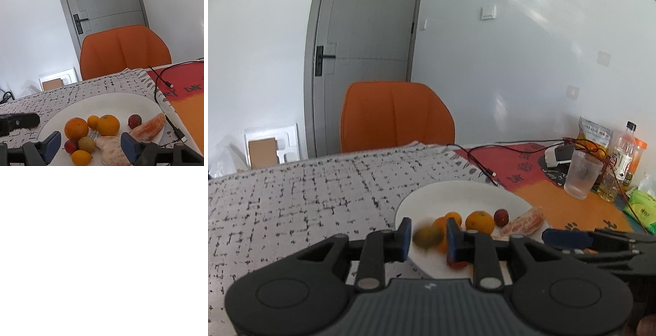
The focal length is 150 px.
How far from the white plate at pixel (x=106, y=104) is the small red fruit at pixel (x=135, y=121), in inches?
3 in
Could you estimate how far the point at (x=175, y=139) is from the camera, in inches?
8 in
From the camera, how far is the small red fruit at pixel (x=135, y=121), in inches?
9 in
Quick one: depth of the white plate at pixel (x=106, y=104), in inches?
12 in
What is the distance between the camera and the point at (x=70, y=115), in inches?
12 in
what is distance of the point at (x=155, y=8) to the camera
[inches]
52 in
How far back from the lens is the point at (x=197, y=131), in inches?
8 in
